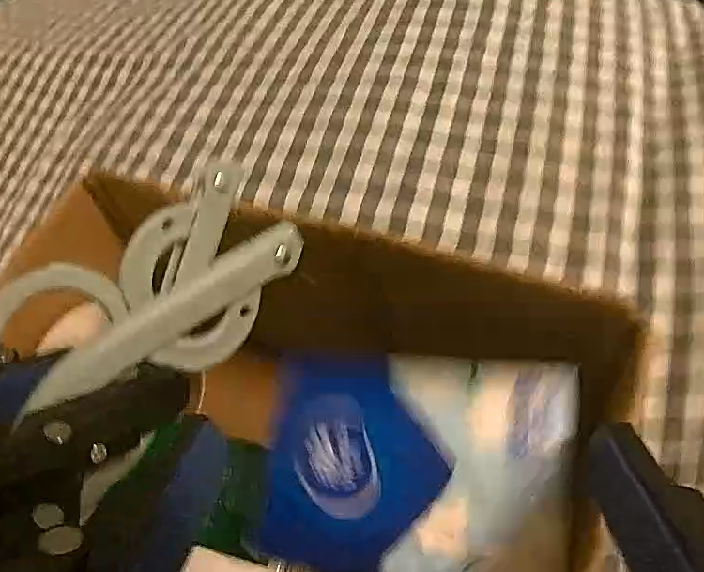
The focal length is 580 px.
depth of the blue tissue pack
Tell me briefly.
Roughly 14.0 centimetres.
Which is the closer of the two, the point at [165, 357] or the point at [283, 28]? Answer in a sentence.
The point at [165, 357] is closer to the camera.
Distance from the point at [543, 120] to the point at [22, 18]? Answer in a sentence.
That's roughly 54.1 centimetres.
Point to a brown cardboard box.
[457, 290]
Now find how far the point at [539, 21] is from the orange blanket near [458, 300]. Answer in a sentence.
This image doesn't seem to have an orange blanket in it.
